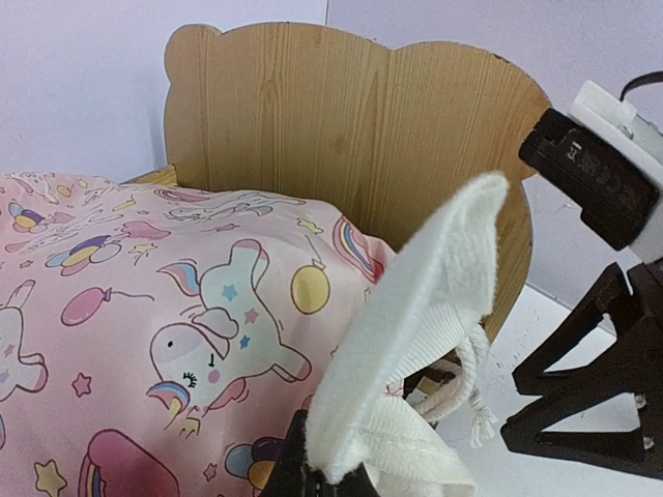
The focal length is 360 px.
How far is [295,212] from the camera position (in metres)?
0.14

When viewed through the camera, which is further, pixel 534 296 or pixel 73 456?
pixel 534 296

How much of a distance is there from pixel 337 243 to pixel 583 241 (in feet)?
1.33

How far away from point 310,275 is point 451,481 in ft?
0.27

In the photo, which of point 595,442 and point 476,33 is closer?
point 595,442

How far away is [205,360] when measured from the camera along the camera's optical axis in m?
0.09

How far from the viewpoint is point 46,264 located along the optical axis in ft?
0.34

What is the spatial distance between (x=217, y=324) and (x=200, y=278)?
1.4 cm

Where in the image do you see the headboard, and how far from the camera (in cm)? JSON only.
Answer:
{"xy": [352, 124], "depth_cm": 22.0}

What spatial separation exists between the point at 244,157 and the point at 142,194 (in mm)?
131

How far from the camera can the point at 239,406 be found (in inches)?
3.76

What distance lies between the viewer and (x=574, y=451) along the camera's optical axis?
0.326 feet

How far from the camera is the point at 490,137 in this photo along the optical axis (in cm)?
16.8

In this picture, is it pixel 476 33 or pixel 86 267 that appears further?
pixel 476 33

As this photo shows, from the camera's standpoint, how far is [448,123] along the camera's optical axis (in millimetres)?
180

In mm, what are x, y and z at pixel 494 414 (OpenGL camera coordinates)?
(149, -149, -259)

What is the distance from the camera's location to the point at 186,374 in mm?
86

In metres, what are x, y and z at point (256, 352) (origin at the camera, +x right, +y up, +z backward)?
(-0.020, -0.033, -0.101)
